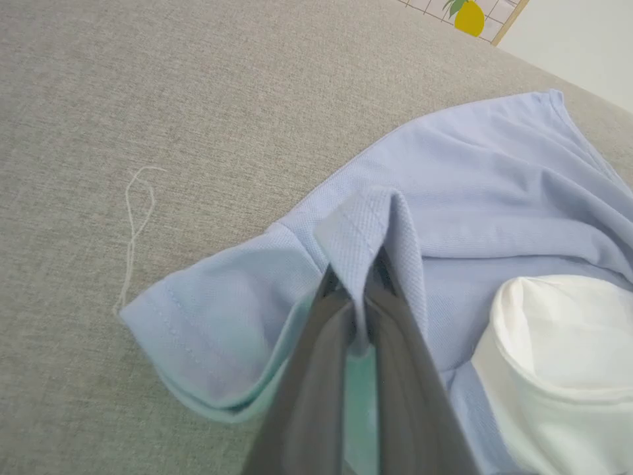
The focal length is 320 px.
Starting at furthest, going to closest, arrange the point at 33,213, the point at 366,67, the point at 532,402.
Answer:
the point at 366,67 > the point at 33,213 > the point at 532,402

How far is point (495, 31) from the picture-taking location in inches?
29.70

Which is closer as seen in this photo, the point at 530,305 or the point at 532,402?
the point at 532,402

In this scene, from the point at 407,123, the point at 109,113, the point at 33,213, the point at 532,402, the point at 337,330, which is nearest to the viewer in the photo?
the point at 337,330

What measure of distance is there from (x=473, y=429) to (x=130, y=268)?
161mm

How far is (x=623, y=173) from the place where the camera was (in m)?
0.27

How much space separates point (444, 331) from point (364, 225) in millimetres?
101

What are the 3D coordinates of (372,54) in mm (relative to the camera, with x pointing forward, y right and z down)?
(246, 44, -146)

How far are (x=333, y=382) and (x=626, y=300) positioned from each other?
23.6cm

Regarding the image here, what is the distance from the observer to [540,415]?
12.1 cm

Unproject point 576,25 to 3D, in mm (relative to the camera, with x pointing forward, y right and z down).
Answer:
(825, 764, -626)

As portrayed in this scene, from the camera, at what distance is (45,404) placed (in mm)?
120

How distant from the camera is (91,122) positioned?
16.3 cm

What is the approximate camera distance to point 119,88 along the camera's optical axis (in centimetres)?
17.5

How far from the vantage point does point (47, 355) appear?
0.12 m

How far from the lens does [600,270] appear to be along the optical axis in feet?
0.62

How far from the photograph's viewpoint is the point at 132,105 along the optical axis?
17.2 centimetres

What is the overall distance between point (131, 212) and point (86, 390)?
0.07 meters

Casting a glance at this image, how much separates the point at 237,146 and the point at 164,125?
3.8cm

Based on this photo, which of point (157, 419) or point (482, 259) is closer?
point (157, 419)

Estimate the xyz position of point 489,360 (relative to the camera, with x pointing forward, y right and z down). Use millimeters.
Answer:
(136, 76, 55)

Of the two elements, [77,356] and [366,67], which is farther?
[366,67]

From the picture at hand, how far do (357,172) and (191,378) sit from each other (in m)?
0.13
